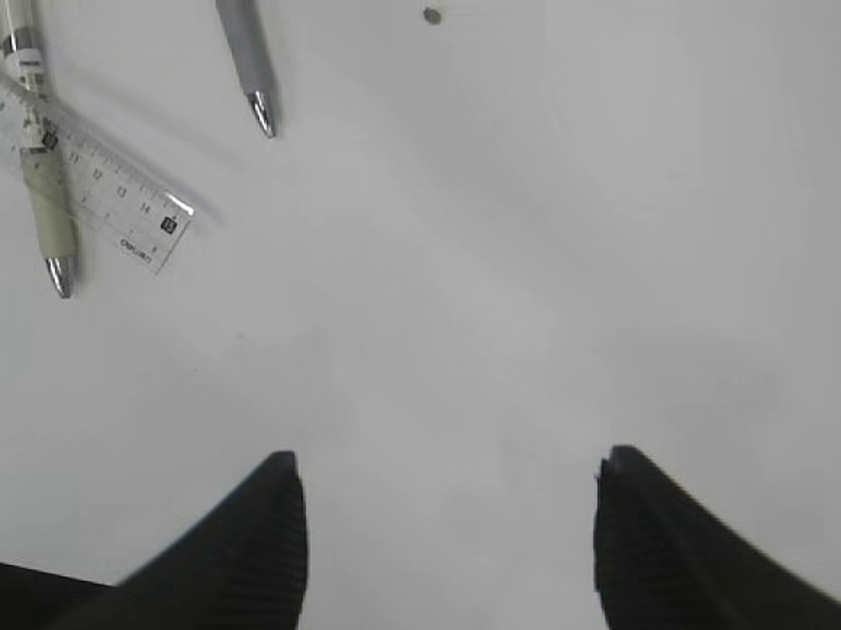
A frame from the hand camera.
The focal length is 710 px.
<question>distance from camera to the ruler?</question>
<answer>About 25 centimetres.</answer>
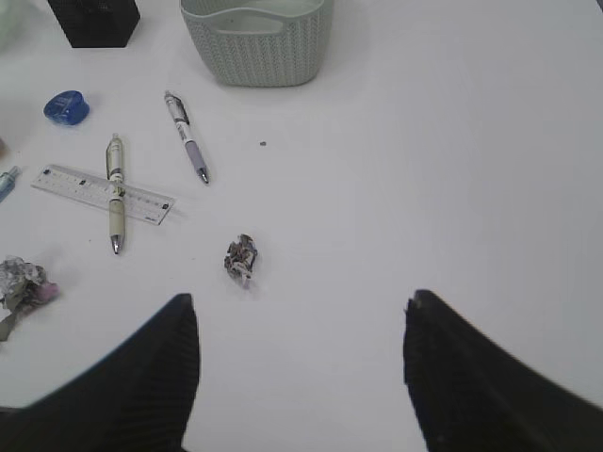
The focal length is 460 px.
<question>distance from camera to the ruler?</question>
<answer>About 43 centimetres.</answer>
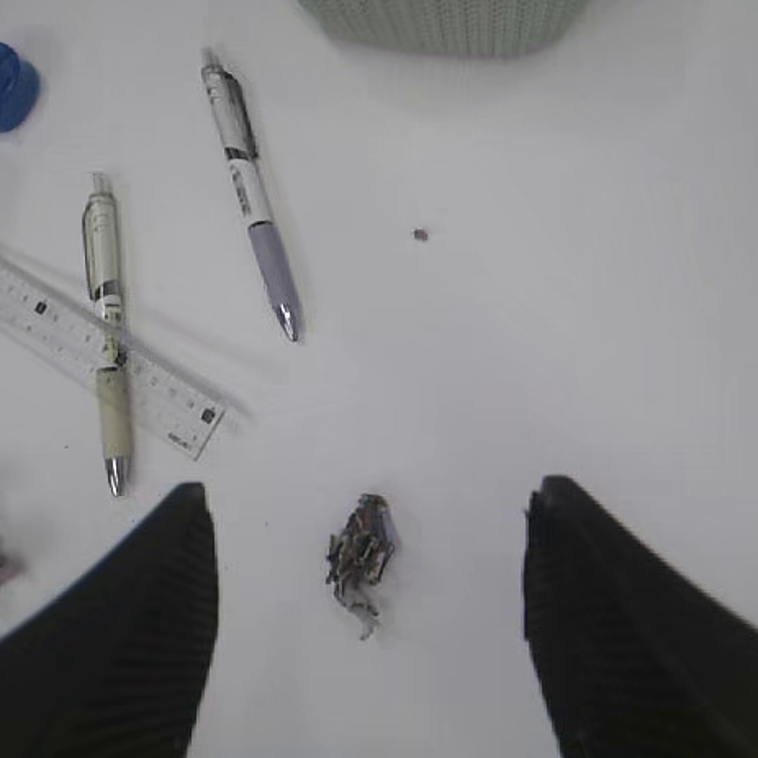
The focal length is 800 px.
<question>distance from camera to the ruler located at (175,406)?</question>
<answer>About 34 centimetres.</answer>
